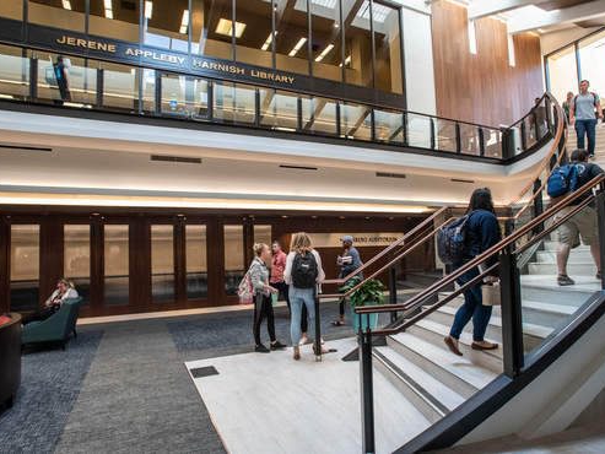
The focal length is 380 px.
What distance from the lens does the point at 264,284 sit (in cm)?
559

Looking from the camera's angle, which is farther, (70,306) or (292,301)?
(70,306)

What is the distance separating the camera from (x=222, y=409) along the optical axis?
3.71m

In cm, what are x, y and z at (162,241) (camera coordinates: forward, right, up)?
(1034, -363, -37)

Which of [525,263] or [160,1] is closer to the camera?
[525,263]

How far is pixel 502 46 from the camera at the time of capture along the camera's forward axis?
1476 cm

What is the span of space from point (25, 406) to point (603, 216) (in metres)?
5.84

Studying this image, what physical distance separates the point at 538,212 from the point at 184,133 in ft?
20.5

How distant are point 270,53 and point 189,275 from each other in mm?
7330

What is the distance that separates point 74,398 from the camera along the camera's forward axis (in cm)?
425

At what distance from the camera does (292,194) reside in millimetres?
9364

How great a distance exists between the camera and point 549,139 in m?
8.59

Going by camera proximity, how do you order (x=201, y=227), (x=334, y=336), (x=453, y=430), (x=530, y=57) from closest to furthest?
(x=453, y=430) → (x=334, y=336) → (x=201, y=227) → (x=530, y=57)

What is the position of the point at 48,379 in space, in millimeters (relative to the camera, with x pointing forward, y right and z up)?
(4912, -3080, -1862)

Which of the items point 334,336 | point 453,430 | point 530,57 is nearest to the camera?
point 453,430

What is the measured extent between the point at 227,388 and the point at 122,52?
30.1 ft

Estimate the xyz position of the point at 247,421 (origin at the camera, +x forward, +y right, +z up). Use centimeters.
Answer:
(341, -47, -170)

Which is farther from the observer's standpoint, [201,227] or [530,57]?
[530,57]

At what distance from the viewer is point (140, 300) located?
397 inches

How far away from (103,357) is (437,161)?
8.24 metres

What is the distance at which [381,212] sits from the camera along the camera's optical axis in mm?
11890

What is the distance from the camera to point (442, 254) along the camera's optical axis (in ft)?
11.8

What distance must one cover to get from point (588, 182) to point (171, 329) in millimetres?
7380
